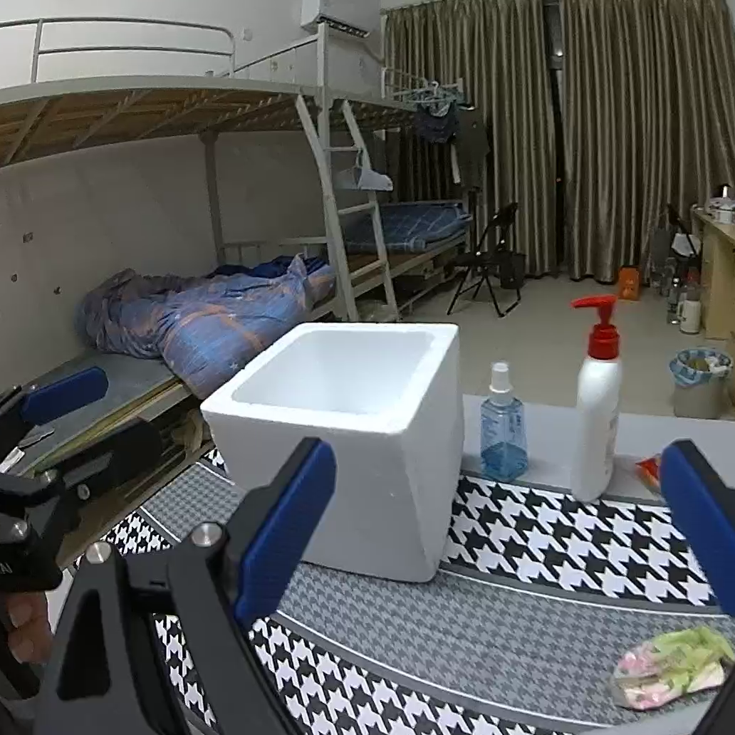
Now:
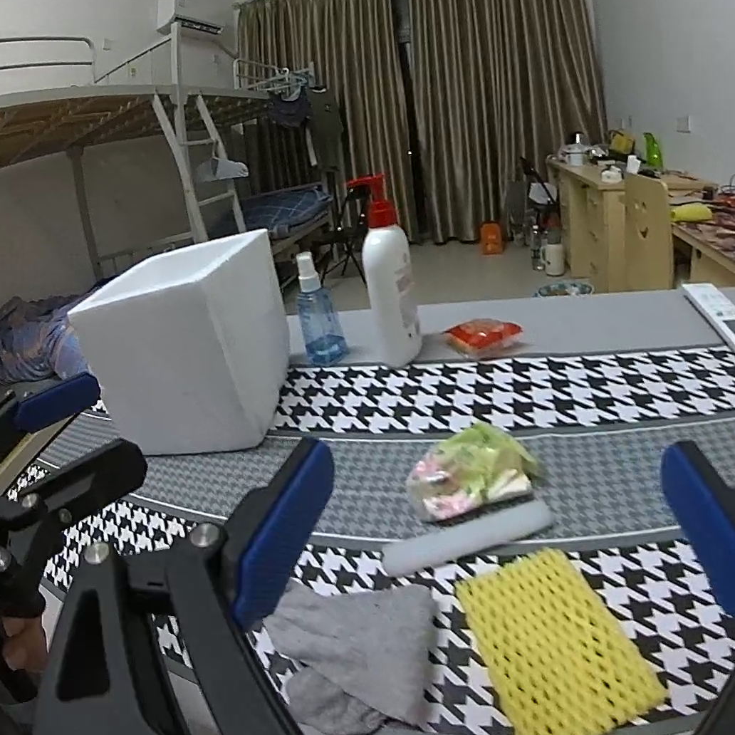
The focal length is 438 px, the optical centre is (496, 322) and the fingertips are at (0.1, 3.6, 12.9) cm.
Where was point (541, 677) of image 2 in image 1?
out of view
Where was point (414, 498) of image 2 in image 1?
[613, 683]
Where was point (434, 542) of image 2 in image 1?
[629, 731]
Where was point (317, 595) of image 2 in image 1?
out of view
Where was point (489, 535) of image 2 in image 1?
[680, 727]
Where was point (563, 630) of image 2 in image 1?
out of view
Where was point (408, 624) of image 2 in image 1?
out of view
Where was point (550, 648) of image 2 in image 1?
out of view
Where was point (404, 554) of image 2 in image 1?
out of view
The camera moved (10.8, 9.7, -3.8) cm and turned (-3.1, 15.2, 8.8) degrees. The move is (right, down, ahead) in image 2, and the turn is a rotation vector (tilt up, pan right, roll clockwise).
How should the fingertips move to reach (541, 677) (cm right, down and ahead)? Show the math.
Same point in image 1: out of view, so can't triangulate
Estimated depth ~ 15.1 cm
Right of the camera ~ 2.1 cm
Down from the camera ~ 16.3 cm
From the fingertips = (right, down, depth) - fingertips = (2.1, 16.3, 15.1) - (0.1, 3.6, 12.9) = (2.0, 12.7, 2.2) cm
Would the fingertips close on that exact spot? no
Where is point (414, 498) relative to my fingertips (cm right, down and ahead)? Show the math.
Same point in image 1: (613, 683)
Lens distortion: too large to triangulate
Estimated depth ~ 26.6 cm
Right of the camera ~ -5.3 cm
Down from the camera ~ 11.5 cm
From the fingertips = (right, down, depth) - fingertips = (-5.3, 11.5, 26.6) - (0.1, 3.6, 12.9) = (-5.4, 7.9, 13.7) cm
Would the fingertips close on that exact spot? no
